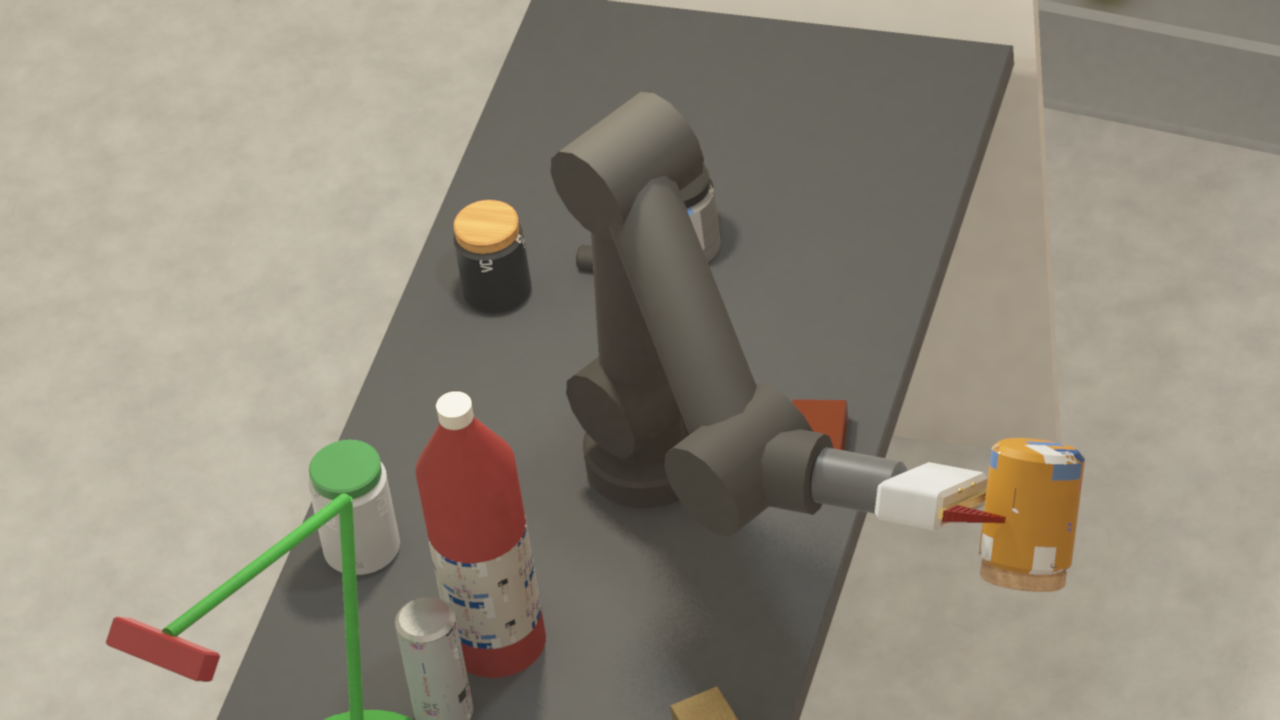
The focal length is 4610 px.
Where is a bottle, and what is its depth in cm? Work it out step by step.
Position in the image: (480, 541)
Edges: (429, 543), (526, 525)
Span in the image = √((526 − 429)² + (543 − 525)²) = 99 px
Physical span ≈ 8.7 cm
Depth = focal length × physical span ÷ span in the image = 4610 × 8.7 ÷ 99 = 405.1 cm
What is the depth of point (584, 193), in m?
3.994
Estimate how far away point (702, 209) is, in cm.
444.0
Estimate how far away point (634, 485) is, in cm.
425.5
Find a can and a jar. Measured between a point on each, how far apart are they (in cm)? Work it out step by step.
Can: at (433, 660), depth ≈ 403.4 cm
Jar: at (491, 257), depth ≈ 441.8 cm
Gap across the image ≈ 36.3 cm
Depth gap = 441.8 − 403.4 = 38.4 cm
Straight-line distance = √(gap across the image² + depth gap²) = √(36.3² + 38.4²) = 52.8 cm
